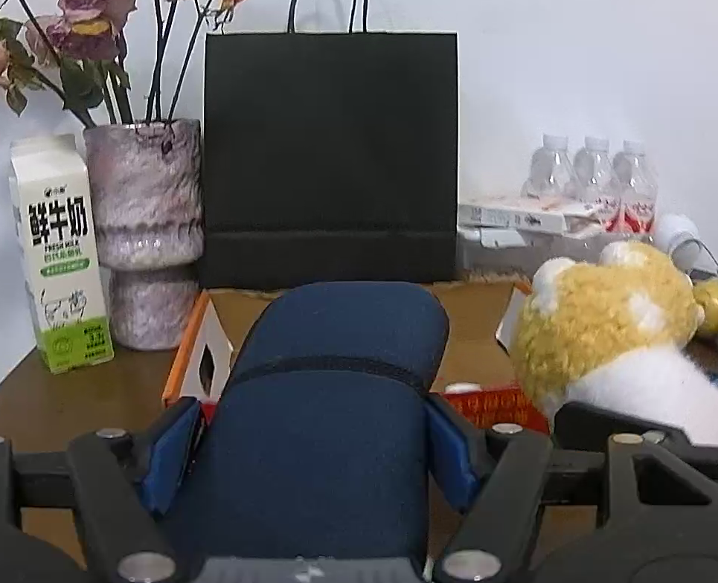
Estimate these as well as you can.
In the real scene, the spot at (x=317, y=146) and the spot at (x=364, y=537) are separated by 46.3 cm, point to point.
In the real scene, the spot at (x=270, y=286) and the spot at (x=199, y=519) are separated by 45.1 cm, point to point.
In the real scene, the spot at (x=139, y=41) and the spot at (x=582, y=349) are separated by 59.6 cm, point to point.
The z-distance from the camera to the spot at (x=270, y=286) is 55.3 cm.
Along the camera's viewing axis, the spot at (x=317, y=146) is 52.4 cm out.
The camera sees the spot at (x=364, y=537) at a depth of 10.4 cm.
